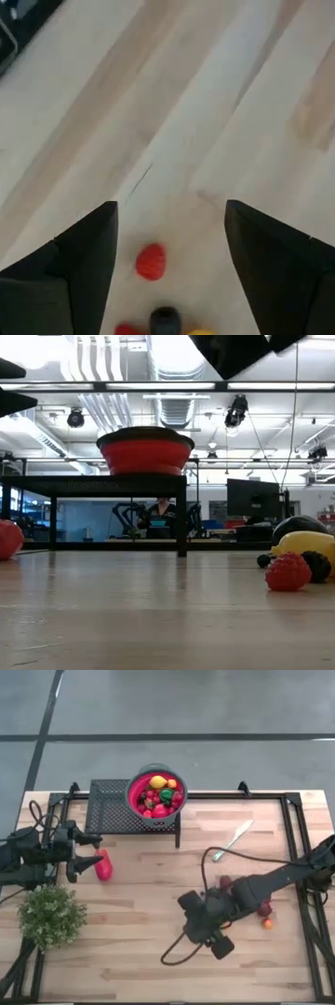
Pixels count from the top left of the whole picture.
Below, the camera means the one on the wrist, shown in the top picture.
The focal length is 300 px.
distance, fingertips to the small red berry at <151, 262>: 0.14 m.
